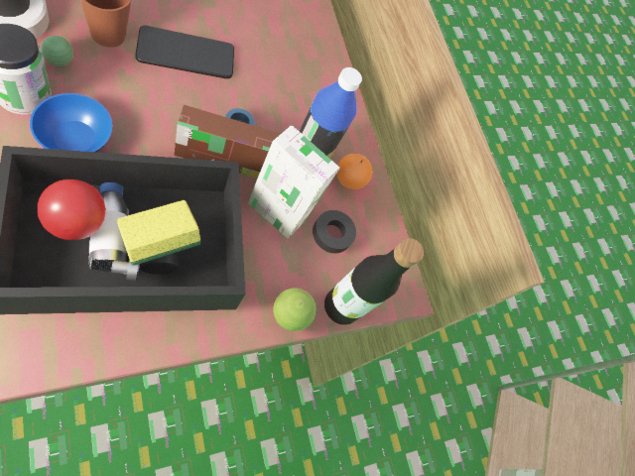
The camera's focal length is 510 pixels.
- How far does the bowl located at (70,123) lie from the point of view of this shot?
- 76.6 cm
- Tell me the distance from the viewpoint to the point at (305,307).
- 70.8 cm
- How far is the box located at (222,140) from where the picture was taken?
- 74.9 cm
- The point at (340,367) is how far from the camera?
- 142.2 cm
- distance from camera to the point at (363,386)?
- 169.8 cm
